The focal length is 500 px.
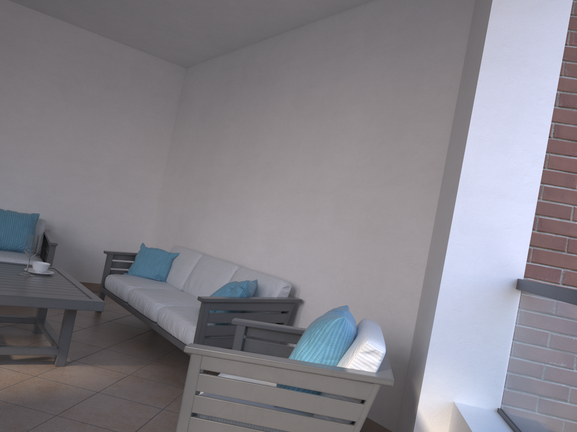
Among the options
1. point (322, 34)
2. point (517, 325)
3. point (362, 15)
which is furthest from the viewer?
point (322, 34)

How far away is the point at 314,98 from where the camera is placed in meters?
4.03

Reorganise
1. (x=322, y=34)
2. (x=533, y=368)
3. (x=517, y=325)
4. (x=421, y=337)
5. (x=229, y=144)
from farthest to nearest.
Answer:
1. (x=229, y=144)
2. (x=322, y=34)
3. (x=421, y=337)
4. (x=517, y=325)
5. (x=533, y=368)

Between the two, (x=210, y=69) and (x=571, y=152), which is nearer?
(x=571, y=152)

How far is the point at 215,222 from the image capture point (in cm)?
497

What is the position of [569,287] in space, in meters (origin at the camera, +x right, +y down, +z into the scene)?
(1.25, 0.32, 2.23)

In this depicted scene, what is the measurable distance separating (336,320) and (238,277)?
2.09m

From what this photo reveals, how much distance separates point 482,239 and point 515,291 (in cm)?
27

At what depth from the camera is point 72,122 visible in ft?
18.2

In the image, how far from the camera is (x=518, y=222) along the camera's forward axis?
2.27 m

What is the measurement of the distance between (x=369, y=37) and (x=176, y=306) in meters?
2.47

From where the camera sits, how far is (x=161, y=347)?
13.3ft

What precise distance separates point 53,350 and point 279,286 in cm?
152

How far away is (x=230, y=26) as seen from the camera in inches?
183

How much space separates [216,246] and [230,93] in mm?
1616

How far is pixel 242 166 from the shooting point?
15.6ft

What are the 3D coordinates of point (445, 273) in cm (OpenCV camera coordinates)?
(72, 26, 230)

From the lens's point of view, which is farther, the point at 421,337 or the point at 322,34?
the point at 322,34

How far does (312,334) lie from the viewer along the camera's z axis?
2082mm

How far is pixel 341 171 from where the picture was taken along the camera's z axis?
142 inches

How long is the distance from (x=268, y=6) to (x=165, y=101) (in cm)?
249

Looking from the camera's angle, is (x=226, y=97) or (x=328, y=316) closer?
(x=328, y=316)

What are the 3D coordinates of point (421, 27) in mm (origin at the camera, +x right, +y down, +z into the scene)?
(861, -1226, 3241)
